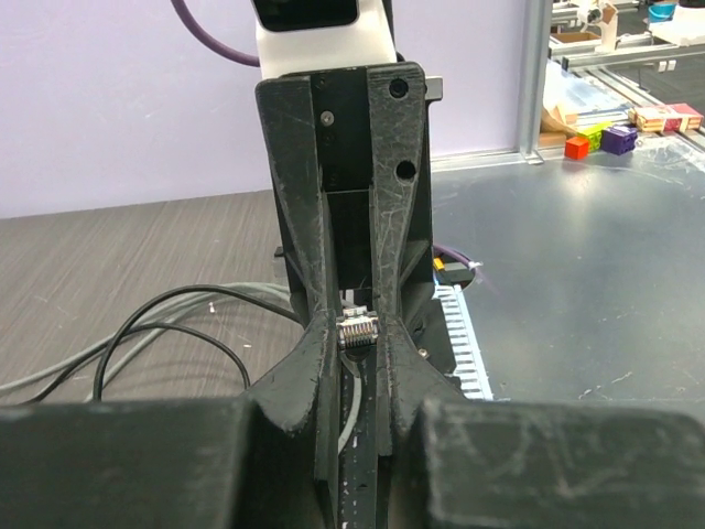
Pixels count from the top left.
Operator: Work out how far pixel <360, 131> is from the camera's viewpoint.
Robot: 197 millimetres.
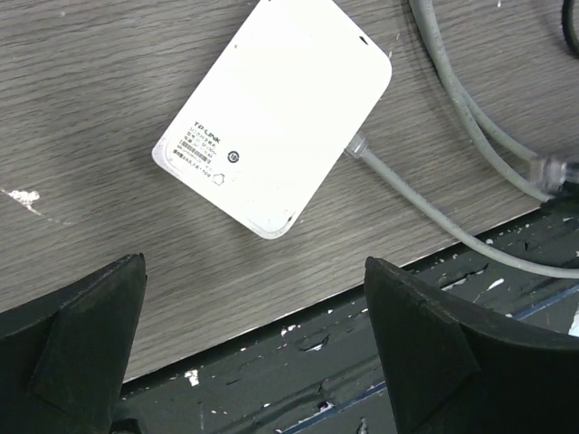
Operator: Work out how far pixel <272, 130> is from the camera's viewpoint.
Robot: 171 millimetres.
